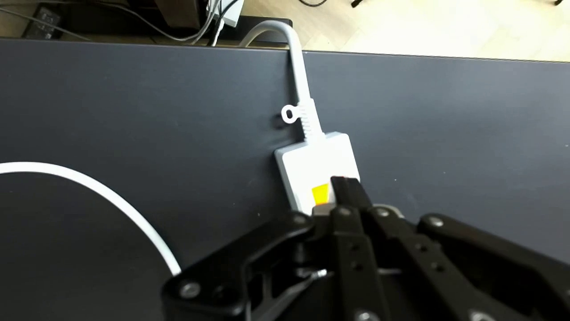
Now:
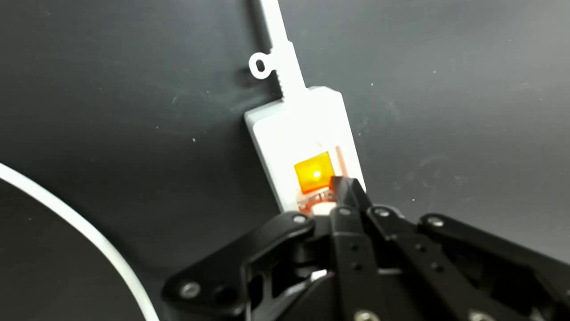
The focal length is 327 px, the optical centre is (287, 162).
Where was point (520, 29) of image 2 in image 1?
[512, 142]
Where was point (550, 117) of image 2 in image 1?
[545, 212]
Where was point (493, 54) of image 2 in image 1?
[492, 160]
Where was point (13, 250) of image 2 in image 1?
[112, 291]
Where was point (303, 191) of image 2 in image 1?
hidden
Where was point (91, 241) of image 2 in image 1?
hidden
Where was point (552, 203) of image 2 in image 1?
hidden
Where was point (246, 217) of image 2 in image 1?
hidden
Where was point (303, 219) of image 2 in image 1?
on the gripper
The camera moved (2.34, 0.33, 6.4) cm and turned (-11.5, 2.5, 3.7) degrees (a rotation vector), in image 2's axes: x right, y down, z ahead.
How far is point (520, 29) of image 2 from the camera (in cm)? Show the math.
Same point in image 1: (512, 142)
Lens distortion: small
Corrected for the turn = (512, 142) rotated by (11.5, -2.5, -3.7) degrees = (496, 62)
Disparity in y = 62 - 29 = 33 px
Pixels from centre = 62 - 162 = -100 px
Depth = (focal length * move down - pixels from centre * move ahead) / disparity = (327 * 0.33 - (-100) * 6.4) / 33 = (107.91 - (-640)) / 33 = 747.91 / 33 = 22.7 cm
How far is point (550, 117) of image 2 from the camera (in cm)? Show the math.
Same point in image 1: (545, 212)
Lens distortion: small
Corrected for the turn = (545, 212) rotated by (11.5, -2.5, -3.7) degrees = (522, 130)
Disparity in x = 522 - 550 = -28 px
Pixels from centre = 522 - 287 = 235 px
Depth = (focal length * move right - pixels from centre * move ahead) / disparity = (327 * 2.34 - 235 * 6.4) / (-28) = (765.18 - 1504) / (-28) = -738.82 / (-28) = 26.4 cm
